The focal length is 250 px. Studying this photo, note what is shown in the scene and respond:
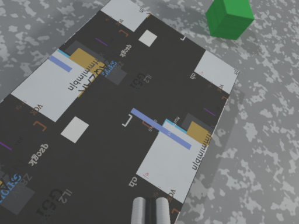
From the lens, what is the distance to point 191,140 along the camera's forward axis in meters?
0.19

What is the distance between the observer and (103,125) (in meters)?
0.17

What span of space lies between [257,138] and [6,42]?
232 millimetres

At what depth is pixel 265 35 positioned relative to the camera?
12.04 inches

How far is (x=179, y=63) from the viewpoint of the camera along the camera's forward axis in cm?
21.7

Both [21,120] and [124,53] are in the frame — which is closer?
[21,120]

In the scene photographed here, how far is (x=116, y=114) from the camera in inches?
7.04

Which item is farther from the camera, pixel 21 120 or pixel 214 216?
pixel 214 216

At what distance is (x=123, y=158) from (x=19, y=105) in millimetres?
75

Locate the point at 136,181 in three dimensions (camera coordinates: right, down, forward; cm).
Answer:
(-0.9, 4.5, 16.3)

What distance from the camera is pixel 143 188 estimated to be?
0.16 m

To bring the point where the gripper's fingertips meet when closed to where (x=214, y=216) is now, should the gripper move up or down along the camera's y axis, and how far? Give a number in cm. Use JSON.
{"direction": "down", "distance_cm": 3.6}

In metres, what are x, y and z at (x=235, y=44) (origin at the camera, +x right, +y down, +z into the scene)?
(0.097, -0.076, 0.282)

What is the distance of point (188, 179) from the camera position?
174 mm

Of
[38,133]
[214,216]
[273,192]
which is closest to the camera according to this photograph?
[38,133]

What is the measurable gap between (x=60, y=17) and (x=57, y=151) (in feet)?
0.44

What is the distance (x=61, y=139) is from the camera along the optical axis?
0.525ft

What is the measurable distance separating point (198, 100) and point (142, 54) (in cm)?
6.0

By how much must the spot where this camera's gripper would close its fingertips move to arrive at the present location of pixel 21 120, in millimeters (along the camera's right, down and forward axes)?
(-81, -38, 43)

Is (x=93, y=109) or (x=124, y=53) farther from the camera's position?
(x=124, y=53)

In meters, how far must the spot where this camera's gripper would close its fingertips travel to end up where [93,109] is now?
0.09

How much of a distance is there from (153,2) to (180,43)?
75 mm

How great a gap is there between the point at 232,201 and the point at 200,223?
0.03 m

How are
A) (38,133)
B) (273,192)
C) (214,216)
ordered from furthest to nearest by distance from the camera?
(273,192)
(214,216)
(38,133)

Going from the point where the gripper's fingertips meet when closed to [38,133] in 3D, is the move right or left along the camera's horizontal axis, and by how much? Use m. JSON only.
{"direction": "left", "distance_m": 0.070}

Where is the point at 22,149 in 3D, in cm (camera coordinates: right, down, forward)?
(-7.7, 2.3, 15.1)

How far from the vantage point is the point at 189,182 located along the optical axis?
0.569ft
